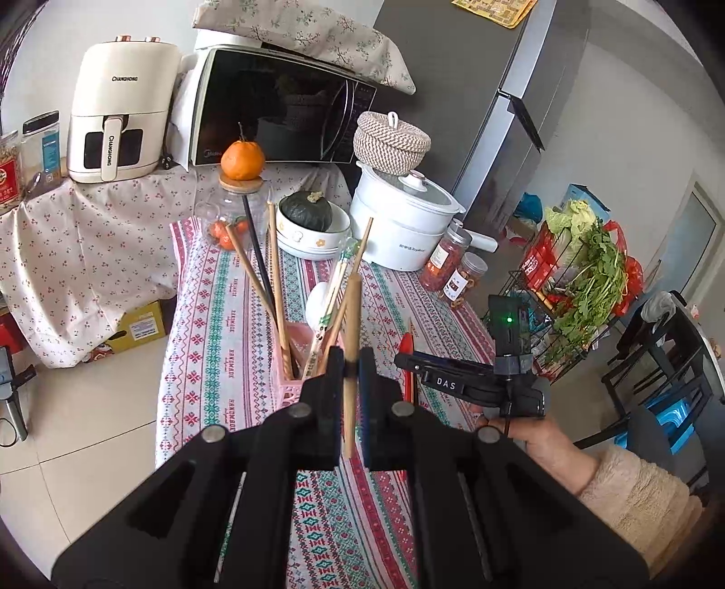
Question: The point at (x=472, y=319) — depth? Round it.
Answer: Around 57 centimetres.

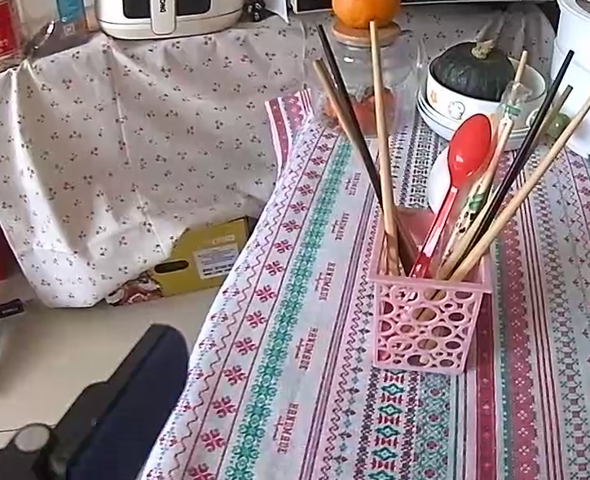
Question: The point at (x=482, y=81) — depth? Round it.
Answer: Around 52 centimetres.

